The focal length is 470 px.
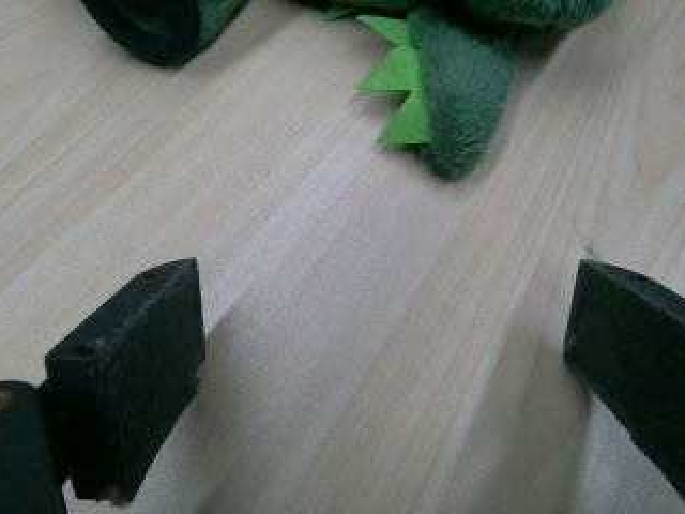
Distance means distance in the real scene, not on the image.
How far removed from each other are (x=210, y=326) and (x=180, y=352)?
3.0cm

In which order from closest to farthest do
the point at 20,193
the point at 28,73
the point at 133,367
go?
the point at 133,367
the point at 20,193
the point at 28,73

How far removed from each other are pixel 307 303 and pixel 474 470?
5.0 cm

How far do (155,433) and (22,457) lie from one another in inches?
0.91

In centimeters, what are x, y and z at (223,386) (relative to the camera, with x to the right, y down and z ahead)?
(-2.6, 2.8, 10.0)

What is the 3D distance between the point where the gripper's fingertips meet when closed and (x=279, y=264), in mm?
26

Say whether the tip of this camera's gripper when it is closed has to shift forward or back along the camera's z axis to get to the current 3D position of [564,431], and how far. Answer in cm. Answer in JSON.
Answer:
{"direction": "back", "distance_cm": 1.8}

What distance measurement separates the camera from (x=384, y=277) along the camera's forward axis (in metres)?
0.112

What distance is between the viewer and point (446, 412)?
0.098m

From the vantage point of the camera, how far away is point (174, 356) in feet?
0.245

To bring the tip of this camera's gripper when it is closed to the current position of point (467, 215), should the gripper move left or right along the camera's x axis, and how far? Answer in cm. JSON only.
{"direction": "right", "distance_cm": 2.2}

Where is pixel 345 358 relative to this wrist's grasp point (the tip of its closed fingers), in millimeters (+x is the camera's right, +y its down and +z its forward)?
(-9, 15, -10)

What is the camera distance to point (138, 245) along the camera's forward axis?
11.7 cm

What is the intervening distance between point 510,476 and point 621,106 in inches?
4.43

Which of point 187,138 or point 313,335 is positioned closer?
point 313,335

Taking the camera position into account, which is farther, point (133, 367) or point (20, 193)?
point (20, 193)

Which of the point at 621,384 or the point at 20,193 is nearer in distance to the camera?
the point at 621,384

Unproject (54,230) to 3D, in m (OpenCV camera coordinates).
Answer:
(-0.074, -0.007, 0.119)

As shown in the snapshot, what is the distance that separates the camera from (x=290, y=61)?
0.148m

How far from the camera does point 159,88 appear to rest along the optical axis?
0.466 ft

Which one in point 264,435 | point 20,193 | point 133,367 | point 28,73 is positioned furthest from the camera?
point 28,73

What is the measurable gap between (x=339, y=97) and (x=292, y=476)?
10.4 centimetres

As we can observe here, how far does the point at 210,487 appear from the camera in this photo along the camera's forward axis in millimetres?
91

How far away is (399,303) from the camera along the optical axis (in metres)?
0.109

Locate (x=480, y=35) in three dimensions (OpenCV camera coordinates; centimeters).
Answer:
(3.9, -6.3, 13.1)

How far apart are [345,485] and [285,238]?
0.058m

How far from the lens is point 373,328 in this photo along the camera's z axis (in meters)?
0.106
